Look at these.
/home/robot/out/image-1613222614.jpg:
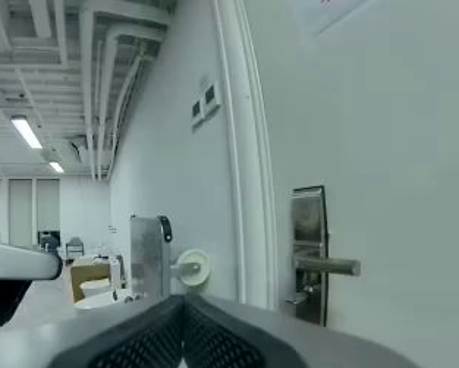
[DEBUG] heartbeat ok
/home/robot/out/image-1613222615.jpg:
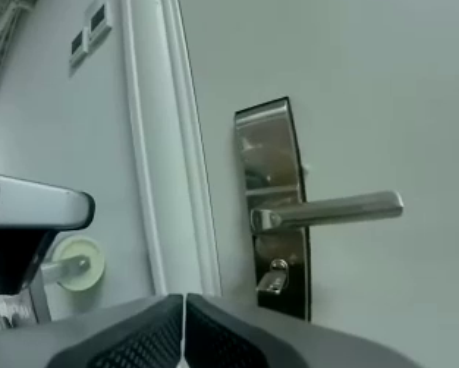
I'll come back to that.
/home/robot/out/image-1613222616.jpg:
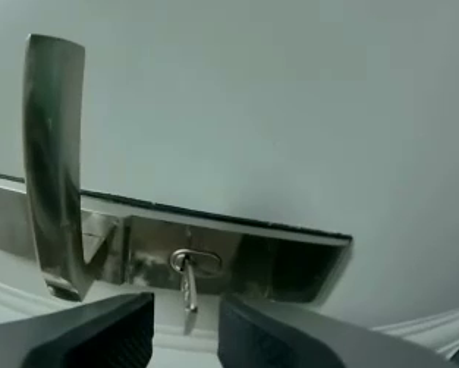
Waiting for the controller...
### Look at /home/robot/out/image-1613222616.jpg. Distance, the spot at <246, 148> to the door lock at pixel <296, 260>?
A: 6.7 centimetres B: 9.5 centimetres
B: 9.5 centimetres

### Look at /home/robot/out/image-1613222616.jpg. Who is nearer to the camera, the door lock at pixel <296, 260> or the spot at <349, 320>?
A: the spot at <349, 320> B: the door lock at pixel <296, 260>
B: the door lock at pixel <296, 260>

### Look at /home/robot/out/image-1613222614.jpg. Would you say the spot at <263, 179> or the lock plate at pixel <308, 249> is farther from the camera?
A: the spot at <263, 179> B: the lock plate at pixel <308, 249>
A: the spot at <263, 179>

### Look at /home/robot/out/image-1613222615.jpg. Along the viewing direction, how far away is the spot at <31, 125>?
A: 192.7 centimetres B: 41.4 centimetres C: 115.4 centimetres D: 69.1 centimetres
D: 69.1 centimetres

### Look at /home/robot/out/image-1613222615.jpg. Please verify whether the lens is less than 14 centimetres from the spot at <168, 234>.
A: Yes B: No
B: No

